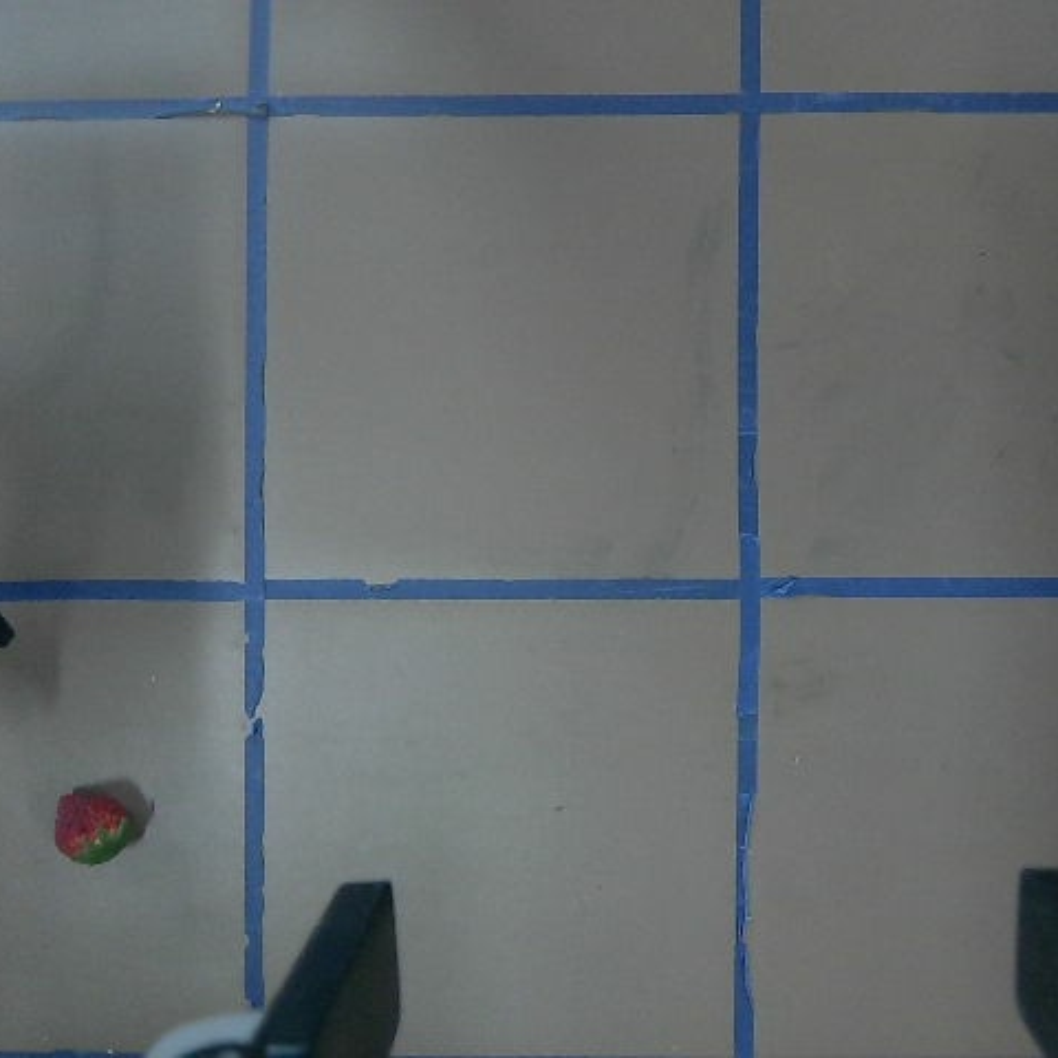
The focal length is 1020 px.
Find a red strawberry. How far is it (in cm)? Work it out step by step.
Location: (93, 821)
Endpoints: (56, 826), (131, 826)
Span in pixels = 131 - 56 = 75 px
Actual span ~ 3.4 cm
Distance from the camera = focal length * actual span / span in pixels = 1020 * 3.4 / 75 = 46.2 cm
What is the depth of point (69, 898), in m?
0.506
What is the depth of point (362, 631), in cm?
50.3
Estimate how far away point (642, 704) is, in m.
0.503
